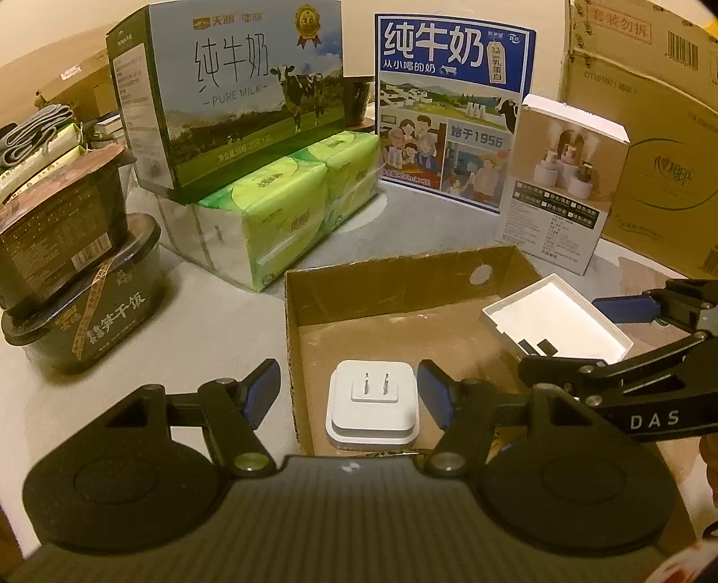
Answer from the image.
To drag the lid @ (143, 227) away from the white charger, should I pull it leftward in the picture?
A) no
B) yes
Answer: B
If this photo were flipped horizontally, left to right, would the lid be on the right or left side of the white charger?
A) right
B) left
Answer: A
